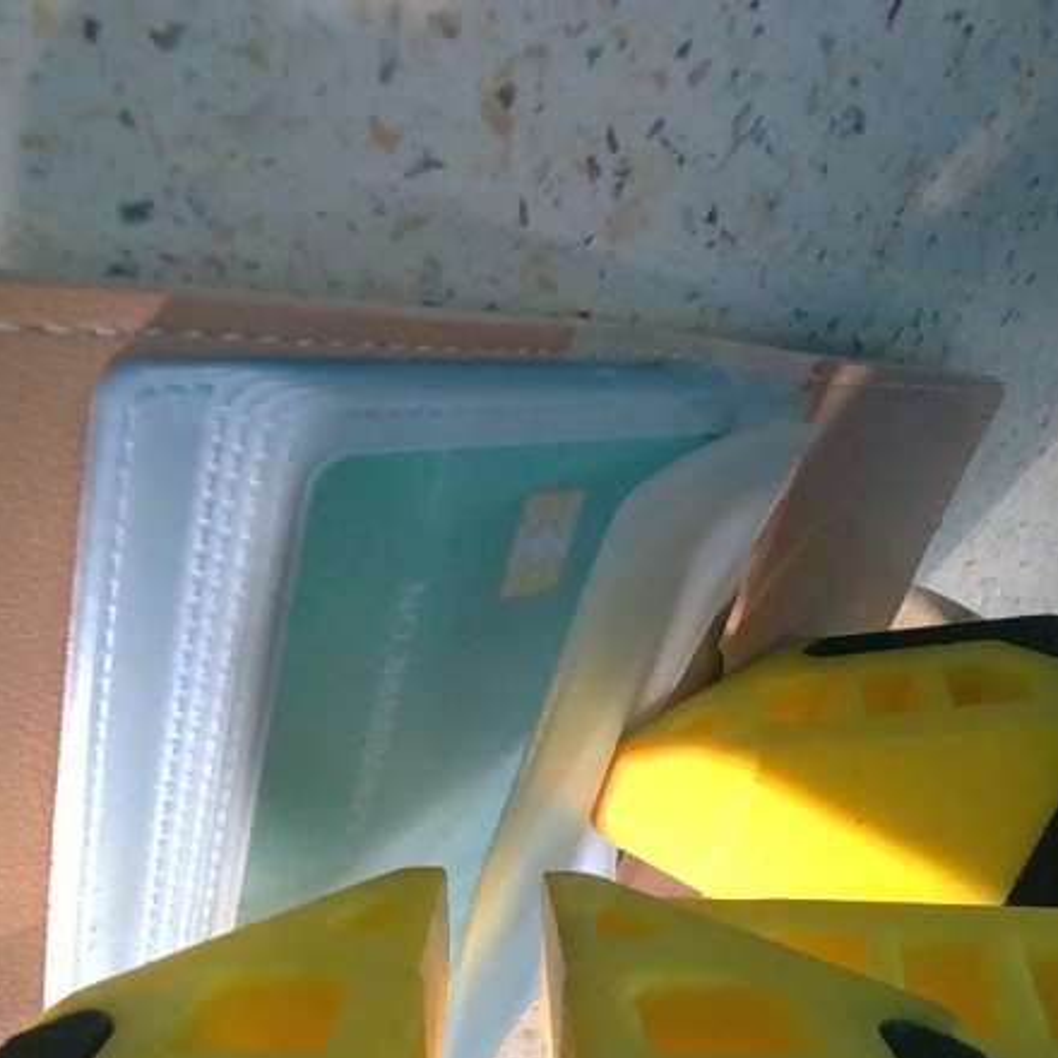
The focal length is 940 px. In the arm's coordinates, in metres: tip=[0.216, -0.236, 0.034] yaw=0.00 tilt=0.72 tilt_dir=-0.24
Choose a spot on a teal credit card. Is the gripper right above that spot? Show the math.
Teal credit card: at (409, 698)
Going straight down, the gripper lands at: (425, 848)
Error right in the picture ~ 0.000 m
Error up in the picture ~ 0.023 m
Picture right, in the arm's axes = (cos(yaw), sin(yaw)) = (cos(0.00), sin(0.00)) = (1.000, 0.000)
Picture up, in the arm's axes = (-sin(yaw), cos(yaw)) = (0.000, 1.000)
Move = error right * picture right + error up * picture up = 0.000 * (1.000, 0.000) + 0.023 * (0.000, 1.000) = (0.000, 0.023) m
Target = tip + move = (0.216, -0.236) + (0.000, 0.023) = (0.216, -0.213) m
Distance to move = sqrt(0.000**2 + 0.023**2) = 0.023 m
Lined up (within 0.02 m)? 0.023 >= 0.02, so no
